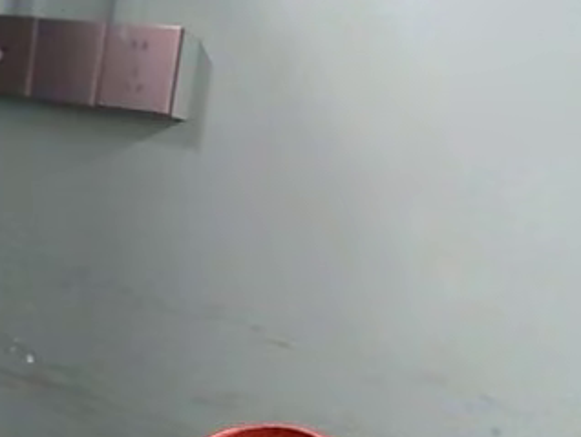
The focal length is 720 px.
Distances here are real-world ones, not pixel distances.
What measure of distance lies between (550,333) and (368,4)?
331 mm

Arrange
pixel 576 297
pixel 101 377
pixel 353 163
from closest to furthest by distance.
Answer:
pixel 576 297 → pixel 353 163 → pixel 101 377

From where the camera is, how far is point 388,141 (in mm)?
668

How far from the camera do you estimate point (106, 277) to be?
2.516 ft

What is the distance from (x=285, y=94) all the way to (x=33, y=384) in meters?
0.437

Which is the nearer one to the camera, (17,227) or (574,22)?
(574,22)

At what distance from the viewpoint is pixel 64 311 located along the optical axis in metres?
0.785

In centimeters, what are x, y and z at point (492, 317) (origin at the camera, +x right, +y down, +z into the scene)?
(17.2, 8.6, 63.7)

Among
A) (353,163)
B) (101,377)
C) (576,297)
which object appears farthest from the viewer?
(101,377)

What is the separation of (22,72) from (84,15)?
93mm

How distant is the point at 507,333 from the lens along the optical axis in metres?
0.633

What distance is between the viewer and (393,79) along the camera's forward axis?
667mm

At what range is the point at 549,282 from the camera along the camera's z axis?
0.623 meters

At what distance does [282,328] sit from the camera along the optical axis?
0.700m

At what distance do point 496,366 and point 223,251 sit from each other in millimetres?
275

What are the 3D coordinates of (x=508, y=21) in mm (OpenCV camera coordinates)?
(183, -166, 635)

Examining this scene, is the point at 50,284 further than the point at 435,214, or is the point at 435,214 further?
the point at 50,284

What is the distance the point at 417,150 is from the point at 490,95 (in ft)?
0.248

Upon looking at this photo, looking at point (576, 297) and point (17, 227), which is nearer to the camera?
point (576, 297)

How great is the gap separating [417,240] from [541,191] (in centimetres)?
11.0

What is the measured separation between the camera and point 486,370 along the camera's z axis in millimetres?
638

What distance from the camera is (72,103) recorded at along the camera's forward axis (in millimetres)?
739

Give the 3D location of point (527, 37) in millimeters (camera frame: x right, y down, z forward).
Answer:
(196, -151, 630)
